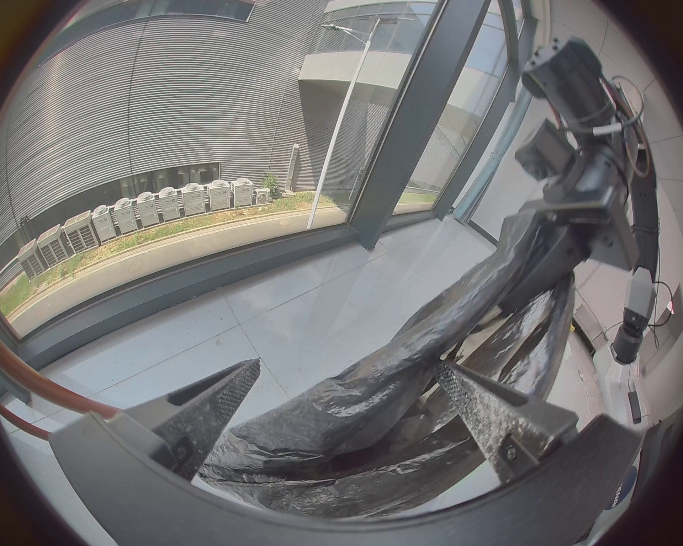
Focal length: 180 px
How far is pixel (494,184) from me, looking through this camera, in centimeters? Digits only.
204.7
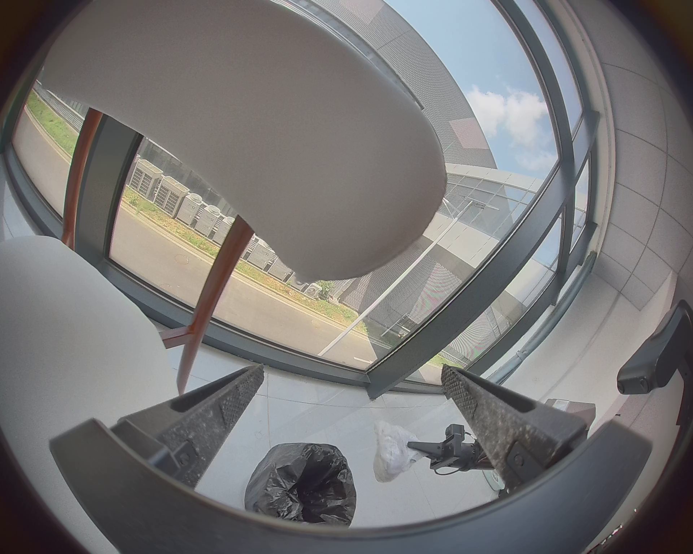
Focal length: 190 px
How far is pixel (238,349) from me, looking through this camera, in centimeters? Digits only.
63.4
